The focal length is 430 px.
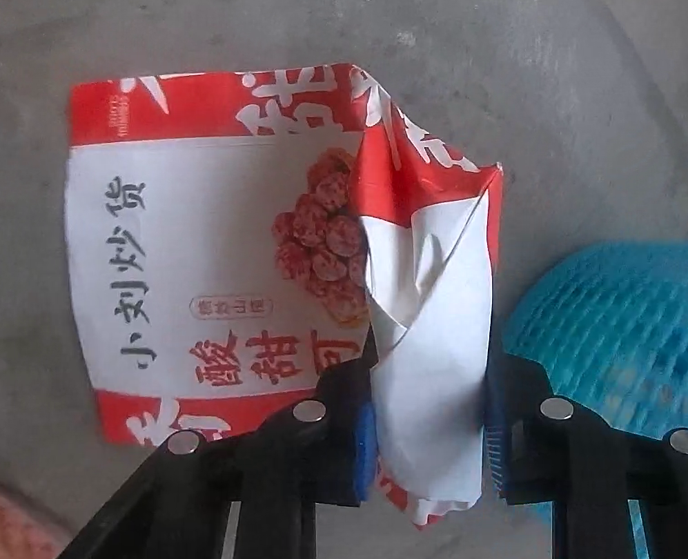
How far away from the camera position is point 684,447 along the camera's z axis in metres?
0.05

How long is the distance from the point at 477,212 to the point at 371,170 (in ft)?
0.08

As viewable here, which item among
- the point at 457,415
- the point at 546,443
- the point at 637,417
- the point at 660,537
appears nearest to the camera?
the point at 660,537

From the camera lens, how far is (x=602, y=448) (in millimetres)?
58

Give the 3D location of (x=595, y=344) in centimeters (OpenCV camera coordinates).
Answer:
(10.7, 3.1, 16.1)

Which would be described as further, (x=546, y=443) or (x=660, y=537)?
(x=546, y=443)

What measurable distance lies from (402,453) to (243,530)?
1.78 inches

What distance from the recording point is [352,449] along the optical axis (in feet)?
0.24

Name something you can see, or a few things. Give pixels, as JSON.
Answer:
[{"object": "red-and-white snack bag", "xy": [205, 257]}]

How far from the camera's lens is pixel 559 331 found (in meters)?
0.18

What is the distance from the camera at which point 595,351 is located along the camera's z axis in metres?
0.16

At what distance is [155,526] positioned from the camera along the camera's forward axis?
0.182ft

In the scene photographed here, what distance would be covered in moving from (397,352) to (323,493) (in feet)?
0.10

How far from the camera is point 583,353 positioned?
0.537 ft

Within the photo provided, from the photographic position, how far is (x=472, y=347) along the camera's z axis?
86 mm

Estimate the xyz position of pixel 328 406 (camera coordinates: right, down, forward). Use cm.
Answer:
(-0.4, 2.5, 8.3)

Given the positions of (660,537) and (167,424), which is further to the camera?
(167,424)

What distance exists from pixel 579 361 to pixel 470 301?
0.374 ft
